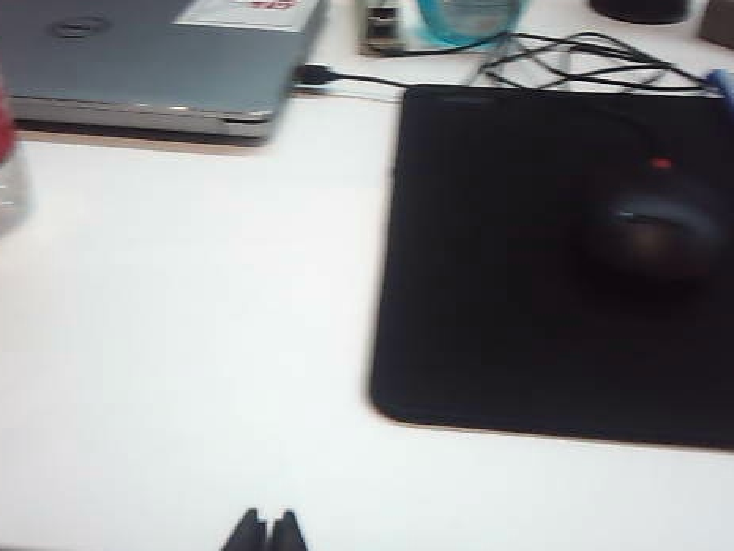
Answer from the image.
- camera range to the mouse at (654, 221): 30.8 cm
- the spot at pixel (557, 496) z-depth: 23.6 cm
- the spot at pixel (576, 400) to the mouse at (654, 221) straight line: 9.2 cm
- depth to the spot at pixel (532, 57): 51.6 cm
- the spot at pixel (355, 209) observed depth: 36.5 cm
